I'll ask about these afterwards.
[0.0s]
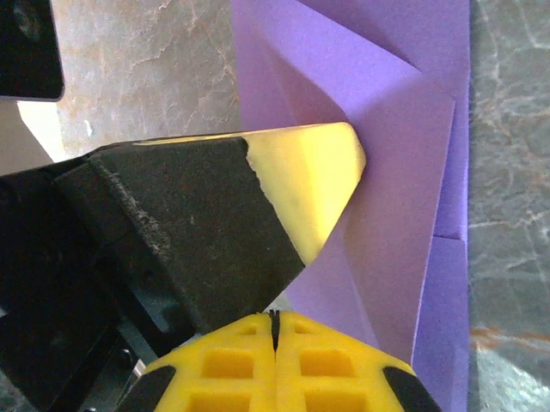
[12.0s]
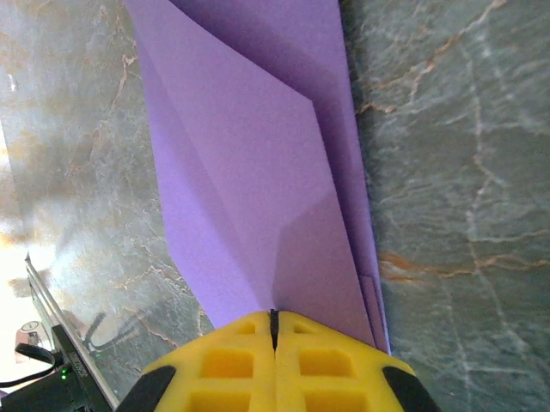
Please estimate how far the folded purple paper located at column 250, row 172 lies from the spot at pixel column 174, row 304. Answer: I get 0.091m.
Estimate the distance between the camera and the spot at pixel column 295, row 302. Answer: It's 0.084m away.
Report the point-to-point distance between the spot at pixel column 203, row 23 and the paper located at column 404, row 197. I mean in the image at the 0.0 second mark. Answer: It's about 0.126m.
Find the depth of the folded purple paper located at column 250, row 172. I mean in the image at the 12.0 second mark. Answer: About 0.084m.
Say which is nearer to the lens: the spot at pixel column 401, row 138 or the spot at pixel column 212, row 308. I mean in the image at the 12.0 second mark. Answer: The closer one is the spot at pixel column 401, row 138.
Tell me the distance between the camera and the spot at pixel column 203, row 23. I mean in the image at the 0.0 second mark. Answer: Maybe 0.158m.
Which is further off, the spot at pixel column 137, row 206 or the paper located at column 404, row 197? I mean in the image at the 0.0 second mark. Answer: The paper located at column 404, row 197 is further.
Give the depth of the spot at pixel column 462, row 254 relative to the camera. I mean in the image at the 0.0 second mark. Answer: That's 0.087m.
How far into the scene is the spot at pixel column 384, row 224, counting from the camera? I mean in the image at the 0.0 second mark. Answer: I'd say 0.103m.
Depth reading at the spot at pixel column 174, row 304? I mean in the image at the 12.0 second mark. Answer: The spot at pixel column 174, row 304 sits about 0.147m away.
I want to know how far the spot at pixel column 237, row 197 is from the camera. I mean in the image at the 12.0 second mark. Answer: Around 0.091m.
